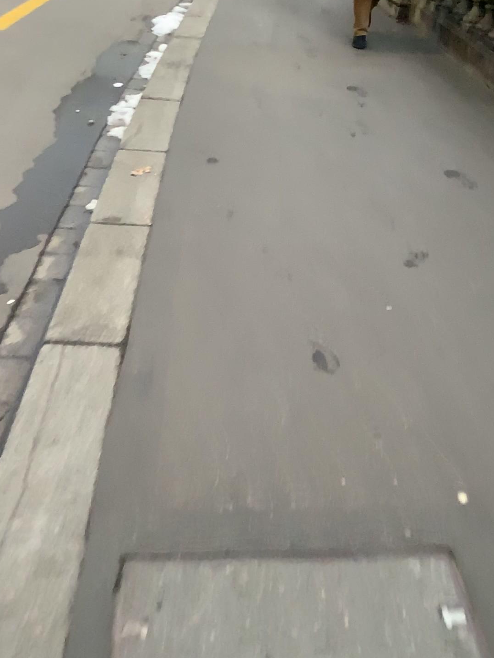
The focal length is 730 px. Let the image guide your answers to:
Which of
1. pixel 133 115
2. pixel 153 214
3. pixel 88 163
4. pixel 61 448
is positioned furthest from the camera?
pixel 133 115

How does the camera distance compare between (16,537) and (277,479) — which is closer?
(16,537)

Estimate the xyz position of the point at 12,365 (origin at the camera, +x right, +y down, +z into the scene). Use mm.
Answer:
(-712, 112, 2218)

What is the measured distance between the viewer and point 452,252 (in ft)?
9.17

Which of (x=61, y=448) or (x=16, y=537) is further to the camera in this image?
(x=61, y=448)

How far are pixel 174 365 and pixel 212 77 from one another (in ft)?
9.73

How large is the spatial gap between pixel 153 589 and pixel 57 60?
423 centimetres

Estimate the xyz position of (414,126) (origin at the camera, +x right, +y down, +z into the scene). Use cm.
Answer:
(94, -114, 399)

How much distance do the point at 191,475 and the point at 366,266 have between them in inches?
47.4

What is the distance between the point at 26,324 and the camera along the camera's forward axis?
2.40m

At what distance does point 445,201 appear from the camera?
10.5ft

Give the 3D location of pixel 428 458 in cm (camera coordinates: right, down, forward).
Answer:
(46, 33, 187)

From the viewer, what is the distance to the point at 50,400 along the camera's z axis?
1.99 m

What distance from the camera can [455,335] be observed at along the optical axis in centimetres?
233

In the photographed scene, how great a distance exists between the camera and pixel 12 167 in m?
3.43

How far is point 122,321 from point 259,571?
0.99 meters

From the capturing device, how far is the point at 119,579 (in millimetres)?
1541

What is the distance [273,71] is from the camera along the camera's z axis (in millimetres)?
4725

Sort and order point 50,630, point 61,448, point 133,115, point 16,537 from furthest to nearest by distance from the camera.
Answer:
point 133,115 → point 61,448 → point 16,537 → point 50,630

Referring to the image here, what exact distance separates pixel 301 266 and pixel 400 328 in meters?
0.47

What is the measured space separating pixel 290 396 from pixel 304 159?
5.83 feet

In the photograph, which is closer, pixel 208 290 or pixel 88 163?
pixel 208 290

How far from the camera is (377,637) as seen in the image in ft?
4.82
